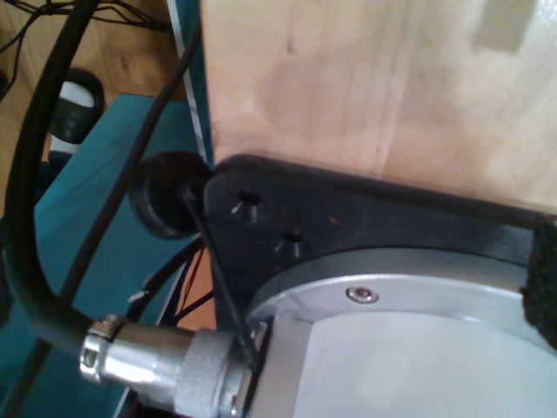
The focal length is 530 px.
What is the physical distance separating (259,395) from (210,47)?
0.285 ft

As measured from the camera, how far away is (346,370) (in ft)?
0.43

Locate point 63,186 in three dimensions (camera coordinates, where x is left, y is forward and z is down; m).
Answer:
(0.449, 1.127, -0.054)

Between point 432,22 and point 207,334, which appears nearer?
point 432,22

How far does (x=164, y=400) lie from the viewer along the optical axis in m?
0.15

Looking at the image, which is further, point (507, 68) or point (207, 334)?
point (207, 334)

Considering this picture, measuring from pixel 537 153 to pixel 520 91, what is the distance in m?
0.02

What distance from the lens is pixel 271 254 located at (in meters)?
0.15

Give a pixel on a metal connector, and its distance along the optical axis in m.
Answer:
(166, 360), 0.151 m

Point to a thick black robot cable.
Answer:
(26,219)

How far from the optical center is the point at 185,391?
15.0 centimetres

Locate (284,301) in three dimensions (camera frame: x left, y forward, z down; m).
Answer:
(-0.002, 0.150, 0.025)

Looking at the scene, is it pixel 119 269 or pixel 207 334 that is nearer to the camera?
pixel 207 334

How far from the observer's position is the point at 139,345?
5.99 inches

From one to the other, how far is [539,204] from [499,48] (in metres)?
0.04

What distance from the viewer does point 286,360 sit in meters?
0.14

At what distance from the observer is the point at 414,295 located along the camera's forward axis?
13.4 cm

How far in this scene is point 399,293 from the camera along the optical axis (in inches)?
5.32
